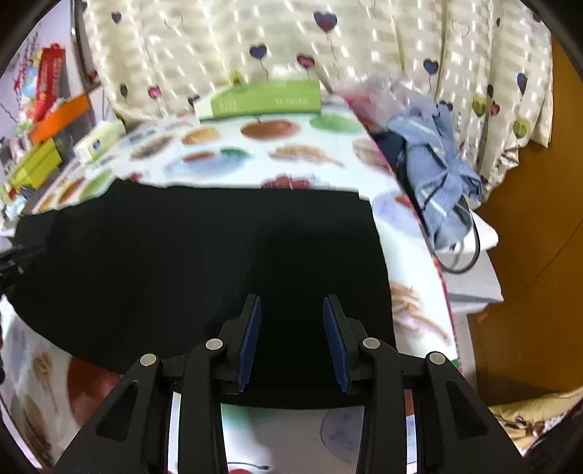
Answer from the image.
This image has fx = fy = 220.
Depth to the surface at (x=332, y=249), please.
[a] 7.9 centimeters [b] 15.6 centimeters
b
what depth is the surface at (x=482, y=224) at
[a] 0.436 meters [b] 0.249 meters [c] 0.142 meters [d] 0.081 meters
a
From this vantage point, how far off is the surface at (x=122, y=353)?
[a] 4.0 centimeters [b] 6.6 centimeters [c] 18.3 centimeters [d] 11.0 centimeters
d
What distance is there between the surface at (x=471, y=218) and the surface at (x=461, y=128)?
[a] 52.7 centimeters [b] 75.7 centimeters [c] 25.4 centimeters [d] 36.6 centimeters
d
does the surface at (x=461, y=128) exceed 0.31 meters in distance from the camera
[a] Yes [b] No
a
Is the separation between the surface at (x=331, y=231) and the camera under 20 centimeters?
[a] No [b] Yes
b
